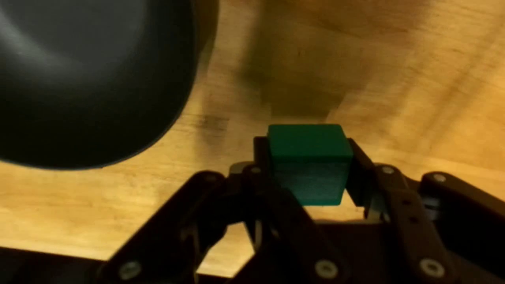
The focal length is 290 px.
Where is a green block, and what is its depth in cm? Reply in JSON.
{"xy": [309, 169], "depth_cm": 14.5}
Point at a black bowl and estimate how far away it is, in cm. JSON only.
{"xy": [90, 106], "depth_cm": 19.1}
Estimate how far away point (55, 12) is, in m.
0.17
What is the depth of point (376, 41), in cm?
18.6
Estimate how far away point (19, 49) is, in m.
0.18
